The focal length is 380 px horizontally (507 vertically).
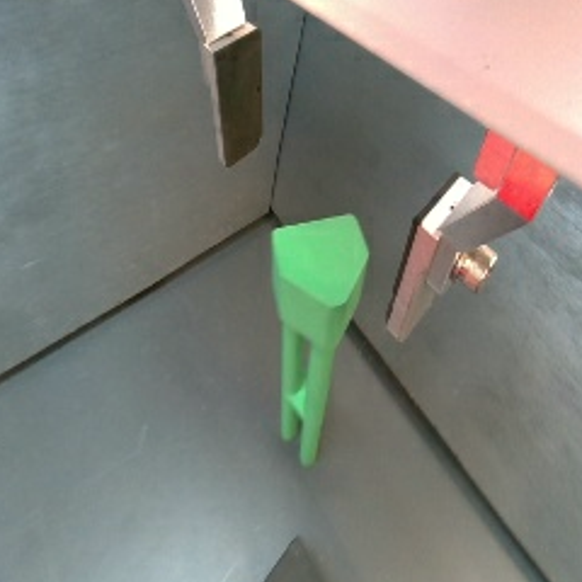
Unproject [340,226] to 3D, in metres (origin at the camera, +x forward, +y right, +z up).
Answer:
(0.173, 0.023, 0.022)

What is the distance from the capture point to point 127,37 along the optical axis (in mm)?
313

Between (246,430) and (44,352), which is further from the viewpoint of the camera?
(44,352)

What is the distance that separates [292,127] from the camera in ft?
1.236

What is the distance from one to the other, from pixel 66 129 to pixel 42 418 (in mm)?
169

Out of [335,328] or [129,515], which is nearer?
[335,328]

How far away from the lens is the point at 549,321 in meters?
0.244

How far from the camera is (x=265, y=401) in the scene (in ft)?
0.967

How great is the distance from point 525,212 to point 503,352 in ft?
0.629

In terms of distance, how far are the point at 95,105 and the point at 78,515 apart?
234 millimetres

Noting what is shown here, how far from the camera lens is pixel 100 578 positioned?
234 mm

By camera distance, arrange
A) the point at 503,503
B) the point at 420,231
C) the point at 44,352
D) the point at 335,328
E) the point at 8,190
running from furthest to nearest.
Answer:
the point at 44,352
the point at 8,190
the point at 503,503
the point at 335,328
the point at 420,231

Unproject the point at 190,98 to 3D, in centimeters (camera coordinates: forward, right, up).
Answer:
(33.9, -9.0, 13.0)

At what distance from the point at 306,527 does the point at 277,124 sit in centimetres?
27.5

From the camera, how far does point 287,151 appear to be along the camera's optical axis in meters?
0.378

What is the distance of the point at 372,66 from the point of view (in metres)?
0.334

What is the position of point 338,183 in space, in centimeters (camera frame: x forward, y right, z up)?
(34.1, 4.2, 7.2)

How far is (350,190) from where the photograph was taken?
1.092 ft

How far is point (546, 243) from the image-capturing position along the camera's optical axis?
0.249 meters

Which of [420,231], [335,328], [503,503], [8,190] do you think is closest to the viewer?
[420,231]

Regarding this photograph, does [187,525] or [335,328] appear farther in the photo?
[187,525]

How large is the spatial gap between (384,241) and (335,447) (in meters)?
0.129

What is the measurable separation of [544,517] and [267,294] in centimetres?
23.4
